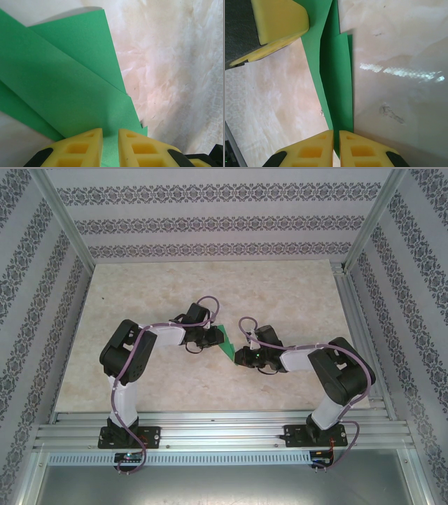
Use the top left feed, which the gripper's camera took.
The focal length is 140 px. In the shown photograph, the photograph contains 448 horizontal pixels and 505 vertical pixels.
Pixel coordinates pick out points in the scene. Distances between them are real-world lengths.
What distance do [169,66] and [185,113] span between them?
0.09 m

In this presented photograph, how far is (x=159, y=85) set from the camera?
13.3cm

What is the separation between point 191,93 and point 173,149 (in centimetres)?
14.9

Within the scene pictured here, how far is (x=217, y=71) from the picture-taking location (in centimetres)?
24.6

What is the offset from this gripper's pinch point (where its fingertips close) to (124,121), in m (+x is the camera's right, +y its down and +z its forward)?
(0.011, -0.006, 0.011)

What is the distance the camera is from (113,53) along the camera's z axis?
0.289 ft

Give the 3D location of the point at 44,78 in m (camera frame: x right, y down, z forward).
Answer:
(-0.030, -0.003, 0.064)

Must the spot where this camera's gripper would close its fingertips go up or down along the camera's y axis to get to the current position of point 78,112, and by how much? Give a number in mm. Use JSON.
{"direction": "up", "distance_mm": 18}

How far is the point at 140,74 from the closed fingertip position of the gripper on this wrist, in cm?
5.2

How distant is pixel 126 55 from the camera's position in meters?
0.10

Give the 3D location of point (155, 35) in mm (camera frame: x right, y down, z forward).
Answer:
(40, -42, 117)

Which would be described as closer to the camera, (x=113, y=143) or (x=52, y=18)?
(x=52, y=18)

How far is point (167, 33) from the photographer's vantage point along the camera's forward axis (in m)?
0.13

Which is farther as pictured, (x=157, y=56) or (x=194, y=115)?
(x=194, y=115)

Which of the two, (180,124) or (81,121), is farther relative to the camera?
(180,124)

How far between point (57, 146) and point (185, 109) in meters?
0.17

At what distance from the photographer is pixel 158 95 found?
5.29 inches

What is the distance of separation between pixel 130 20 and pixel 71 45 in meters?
0.05

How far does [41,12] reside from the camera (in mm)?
61

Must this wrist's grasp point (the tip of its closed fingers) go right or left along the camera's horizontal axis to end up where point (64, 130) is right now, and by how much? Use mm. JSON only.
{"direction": "left", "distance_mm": 25}

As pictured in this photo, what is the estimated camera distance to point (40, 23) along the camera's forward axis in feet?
0.20

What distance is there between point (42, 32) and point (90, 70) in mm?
30

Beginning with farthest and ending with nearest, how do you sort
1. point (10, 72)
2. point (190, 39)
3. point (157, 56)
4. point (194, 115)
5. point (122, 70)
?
point (194, 115) → point (190, 39) → point (157, 56) → point (122, 70) → point (10, 72)

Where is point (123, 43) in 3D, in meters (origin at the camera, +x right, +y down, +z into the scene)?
(0.010, -0.029, 0.095)

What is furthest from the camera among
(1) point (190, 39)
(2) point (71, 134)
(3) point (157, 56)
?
(1) point (190, 39)

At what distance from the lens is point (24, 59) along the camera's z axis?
0.06m

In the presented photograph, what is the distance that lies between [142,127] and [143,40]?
76mm
